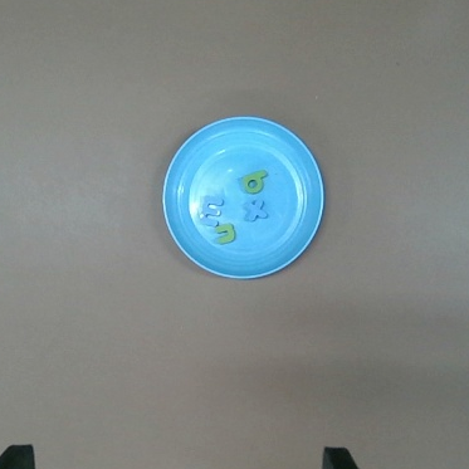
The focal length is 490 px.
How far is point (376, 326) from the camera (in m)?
0.639
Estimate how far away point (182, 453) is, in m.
0.660
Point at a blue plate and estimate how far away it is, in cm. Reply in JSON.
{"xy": [243, 191], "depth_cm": 62.2}
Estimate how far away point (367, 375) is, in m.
0.644
